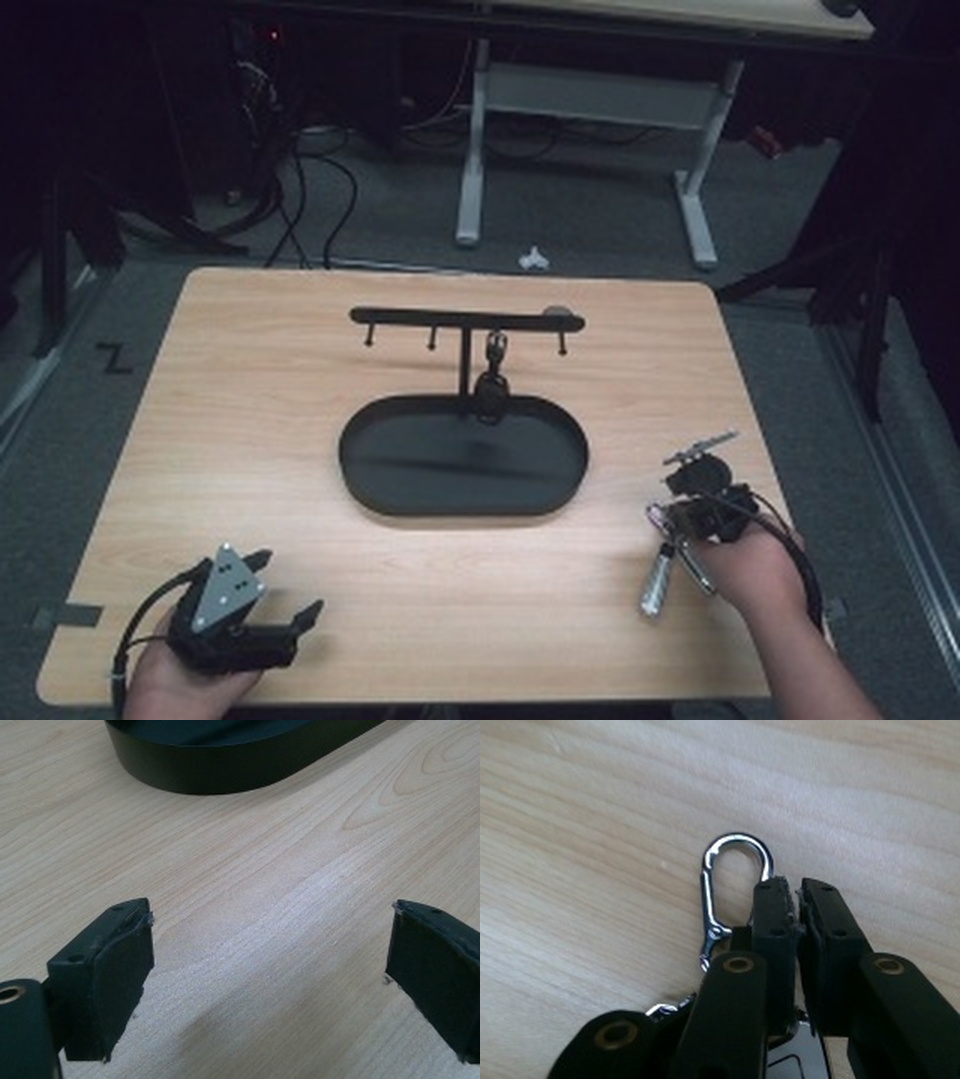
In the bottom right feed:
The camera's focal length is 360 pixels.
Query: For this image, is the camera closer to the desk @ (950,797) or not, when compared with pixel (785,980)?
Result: no
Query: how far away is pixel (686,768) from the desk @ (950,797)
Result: 9.3 centimetres
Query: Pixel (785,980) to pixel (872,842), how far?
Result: 6.6 centimetres
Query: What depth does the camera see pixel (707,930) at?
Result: 11.3 centimetres
